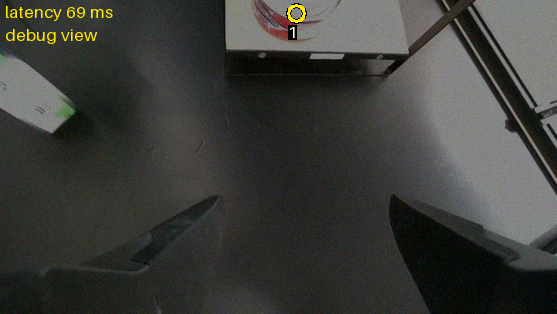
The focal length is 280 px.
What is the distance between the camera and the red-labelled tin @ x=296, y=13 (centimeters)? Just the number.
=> 26.2
